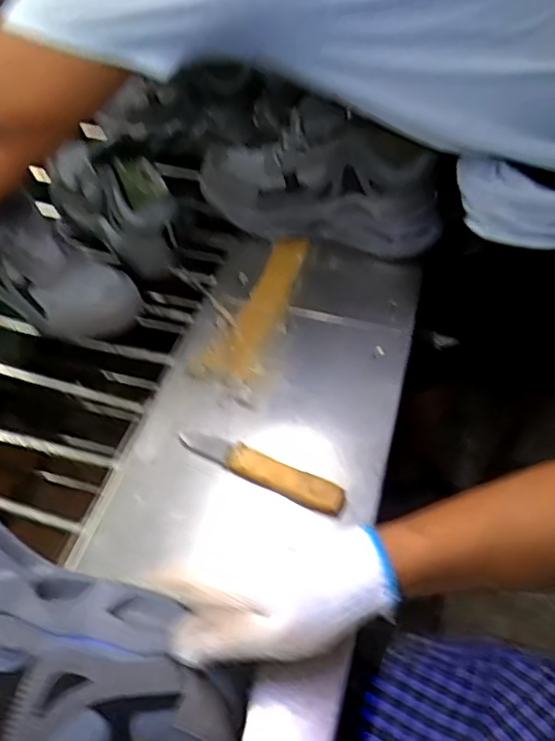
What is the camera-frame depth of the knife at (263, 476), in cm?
53.5
